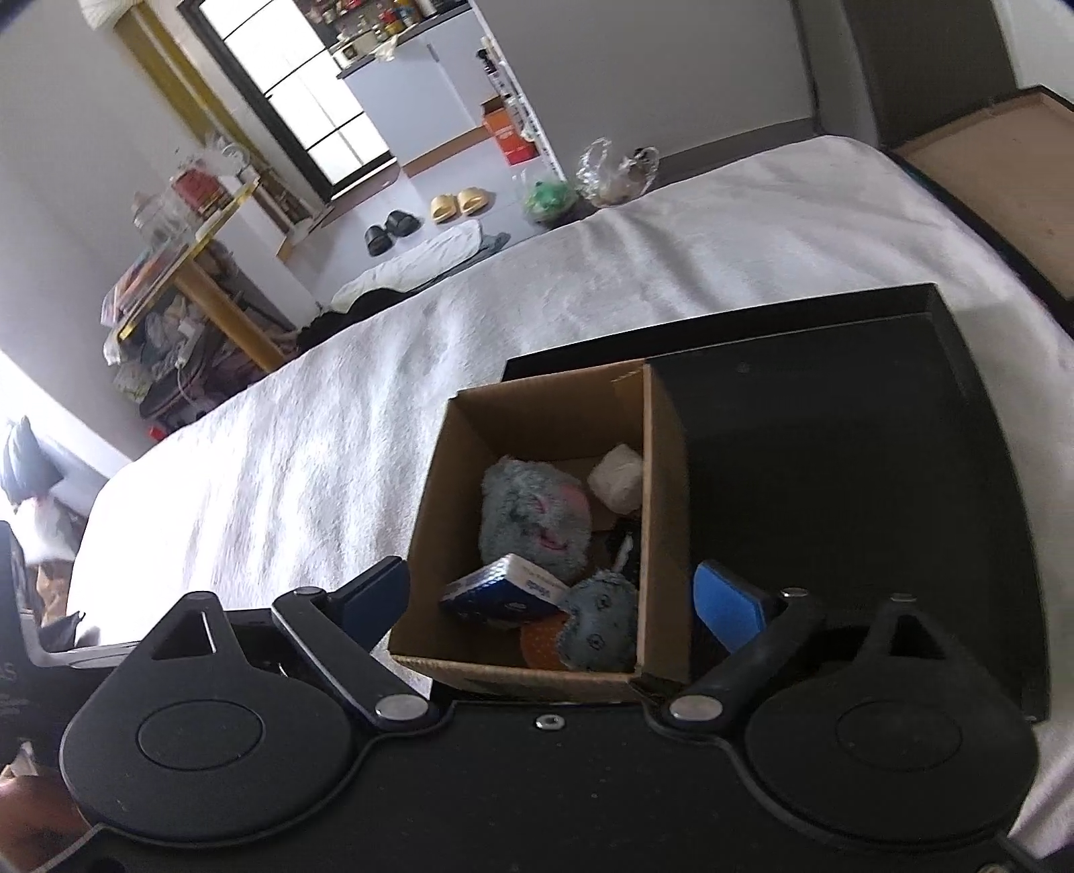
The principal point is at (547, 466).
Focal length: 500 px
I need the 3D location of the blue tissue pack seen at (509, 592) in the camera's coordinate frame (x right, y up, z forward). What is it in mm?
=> (-23, -85, 271)
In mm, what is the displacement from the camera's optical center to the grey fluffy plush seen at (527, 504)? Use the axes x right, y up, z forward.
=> (-14, -39, 310)
